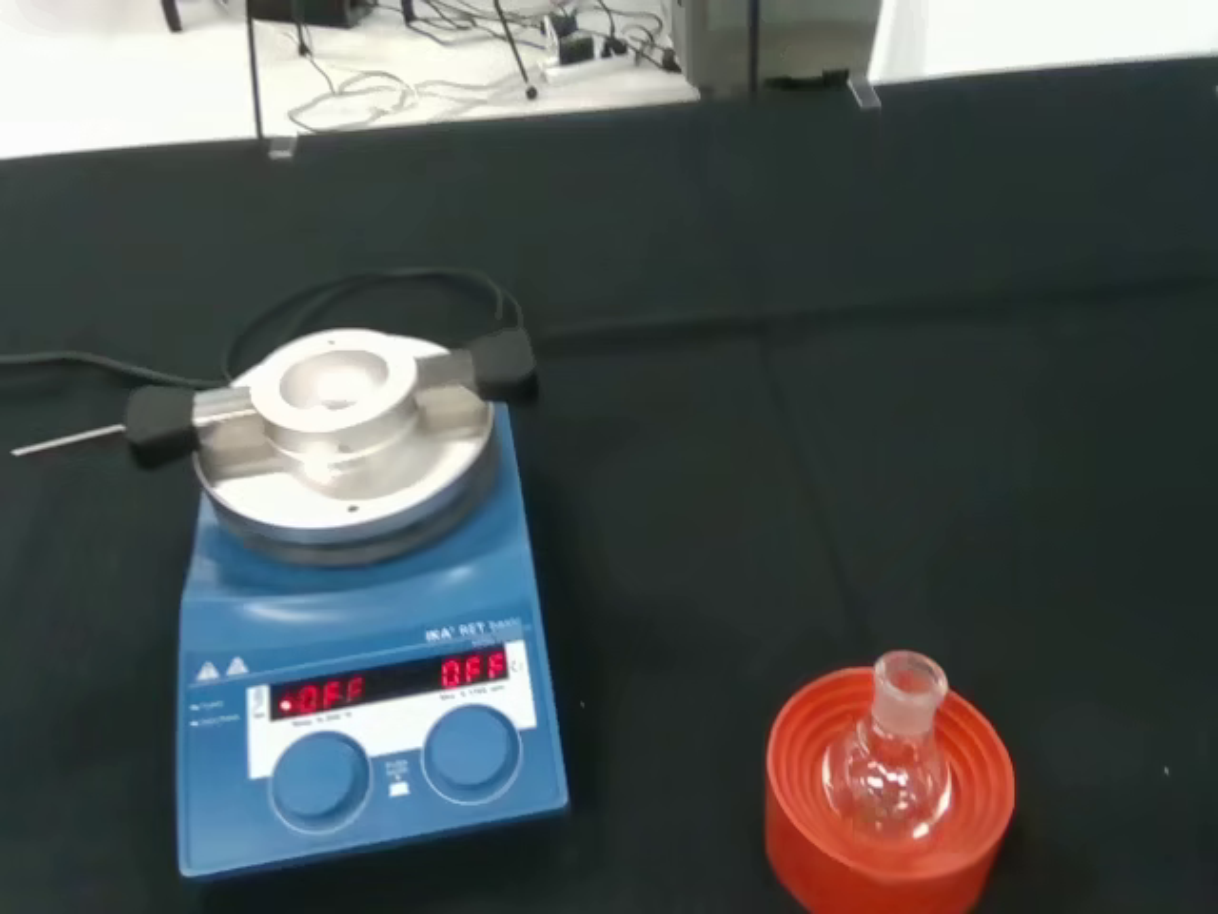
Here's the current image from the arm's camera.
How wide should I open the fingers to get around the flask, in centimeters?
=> 5 centimetres wide.
